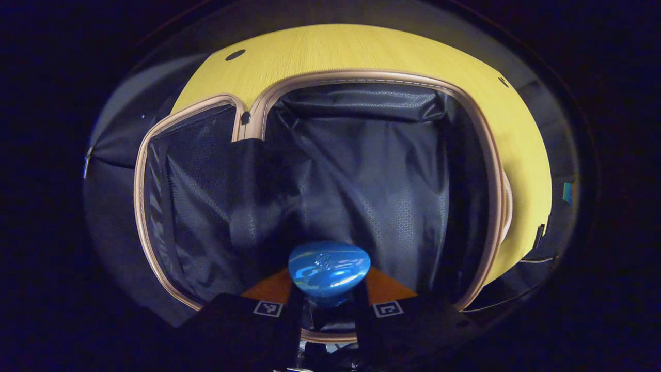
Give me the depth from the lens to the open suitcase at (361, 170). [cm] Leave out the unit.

16.3

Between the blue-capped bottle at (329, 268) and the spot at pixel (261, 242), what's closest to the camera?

blue-capped bottle at (329, 268)

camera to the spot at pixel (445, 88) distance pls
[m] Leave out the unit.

0.110

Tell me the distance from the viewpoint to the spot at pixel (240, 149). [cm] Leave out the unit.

11.9

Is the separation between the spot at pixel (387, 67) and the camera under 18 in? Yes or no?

yes

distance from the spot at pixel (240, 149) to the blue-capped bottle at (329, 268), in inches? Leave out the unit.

4.8

